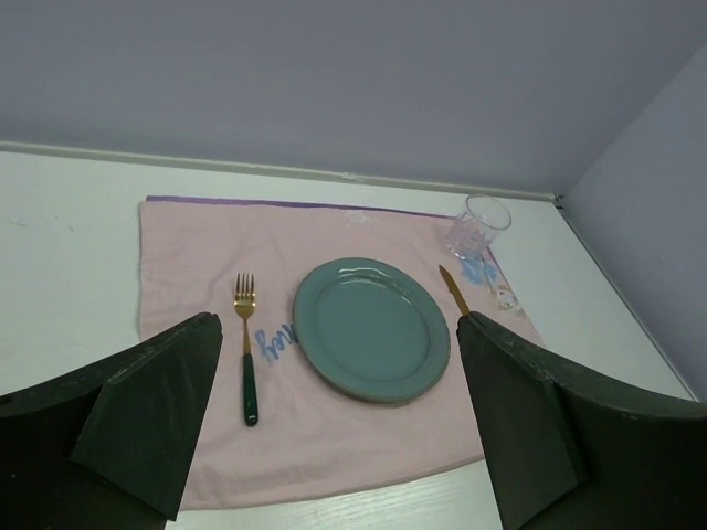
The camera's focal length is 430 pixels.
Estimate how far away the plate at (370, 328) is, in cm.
56.4
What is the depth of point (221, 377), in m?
0.47
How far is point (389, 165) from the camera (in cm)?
81.0
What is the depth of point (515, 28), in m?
0.65
